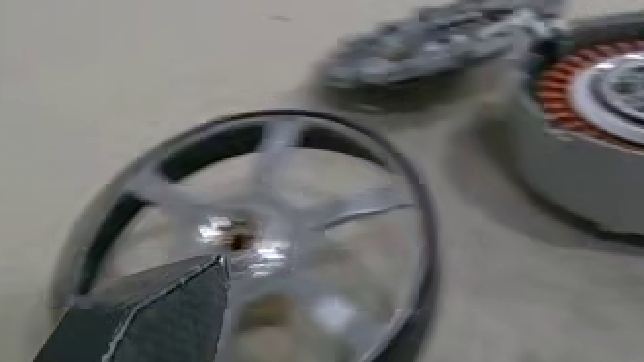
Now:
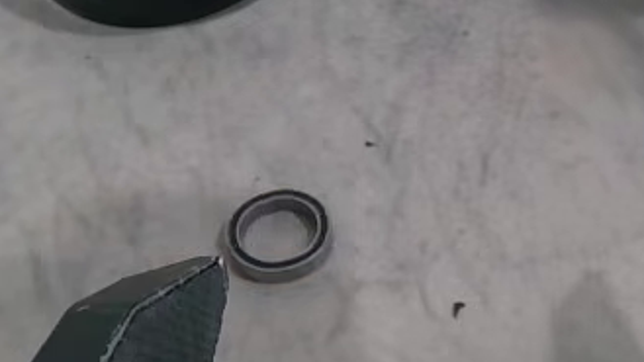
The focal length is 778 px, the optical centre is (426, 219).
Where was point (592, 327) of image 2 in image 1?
out of view
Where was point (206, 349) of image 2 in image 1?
on the gripper
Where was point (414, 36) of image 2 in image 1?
out of view
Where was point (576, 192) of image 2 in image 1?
out of view
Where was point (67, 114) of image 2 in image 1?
out of view
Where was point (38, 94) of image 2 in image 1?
out of view
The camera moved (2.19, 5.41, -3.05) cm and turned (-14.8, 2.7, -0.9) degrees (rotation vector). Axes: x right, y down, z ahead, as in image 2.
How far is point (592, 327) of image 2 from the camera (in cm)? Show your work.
Same point in image 1: out of view, so can't triangulate
Depth by eye ≈ 13.8 cm
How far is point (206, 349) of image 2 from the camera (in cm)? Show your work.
Same point in image 1: it moves with the camera, so can't triangulate
Depth by eye ≈ 10.0 cm
